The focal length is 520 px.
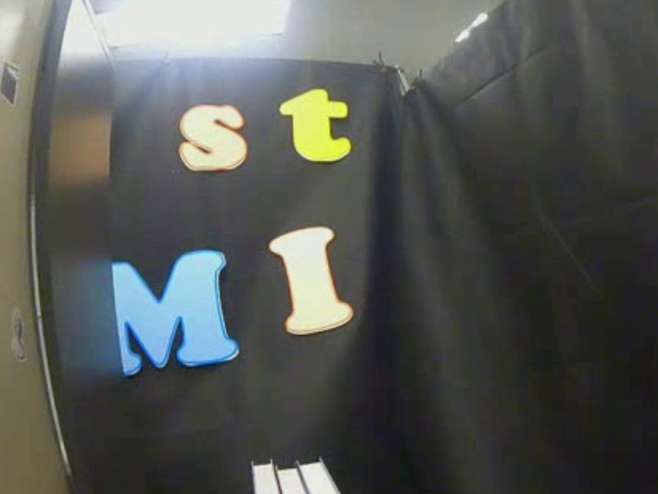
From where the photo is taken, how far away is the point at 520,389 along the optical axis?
0.46 meters

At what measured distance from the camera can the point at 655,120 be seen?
0.32 m

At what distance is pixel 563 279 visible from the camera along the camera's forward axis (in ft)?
1.40

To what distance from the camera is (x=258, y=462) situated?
566 mm

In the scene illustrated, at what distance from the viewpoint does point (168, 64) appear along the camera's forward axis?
30.88 inches

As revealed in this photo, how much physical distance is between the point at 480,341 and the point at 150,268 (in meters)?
0.43

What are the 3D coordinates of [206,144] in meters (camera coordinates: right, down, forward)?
(-0.182, -0.179, 0.738)

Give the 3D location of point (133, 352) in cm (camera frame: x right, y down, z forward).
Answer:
(-24.9, 14.3, 59.5)

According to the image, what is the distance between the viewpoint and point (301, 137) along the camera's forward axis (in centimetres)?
77.8

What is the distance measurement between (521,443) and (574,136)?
34.2 centimetres

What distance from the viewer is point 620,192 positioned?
0.36 metres

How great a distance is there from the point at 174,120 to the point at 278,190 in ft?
0.70

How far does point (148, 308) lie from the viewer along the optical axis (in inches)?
24.54

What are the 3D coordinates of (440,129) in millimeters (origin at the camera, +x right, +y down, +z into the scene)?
(148, -184, 667)

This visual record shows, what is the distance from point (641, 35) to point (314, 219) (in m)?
0.50

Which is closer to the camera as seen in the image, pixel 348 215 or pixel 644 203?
pixel 644 203

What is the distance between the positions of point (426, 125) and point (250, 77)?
313mm

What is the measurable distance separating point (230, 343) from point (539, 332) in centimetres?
37.3

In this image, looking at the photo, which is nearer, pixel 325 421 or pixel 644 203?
pixel 644 203

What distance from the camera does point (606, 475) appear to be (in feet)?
1.13

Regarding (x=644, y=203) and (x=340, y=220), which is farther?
(x=340, y=220)
